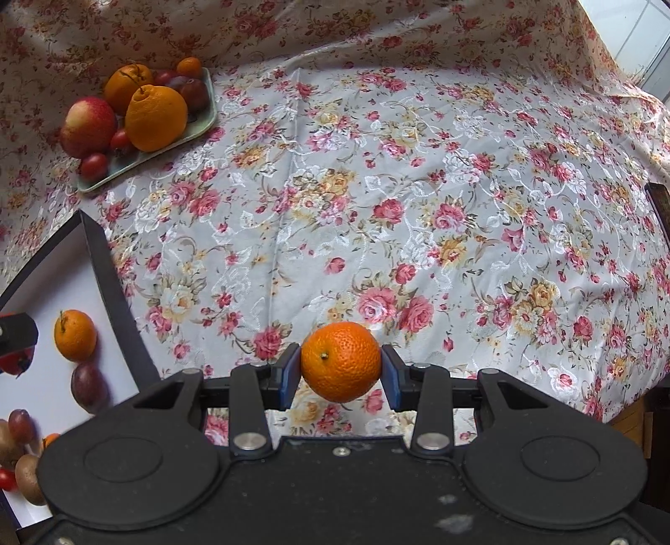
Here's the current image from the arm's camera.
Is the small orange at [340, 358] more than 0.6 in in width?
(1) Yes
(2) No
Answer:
(1)
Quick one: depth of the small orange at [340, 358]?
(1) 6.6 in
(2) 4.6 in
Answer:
(2)
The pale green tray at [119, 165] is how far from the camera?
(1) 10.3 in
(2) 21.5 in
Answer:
(1)
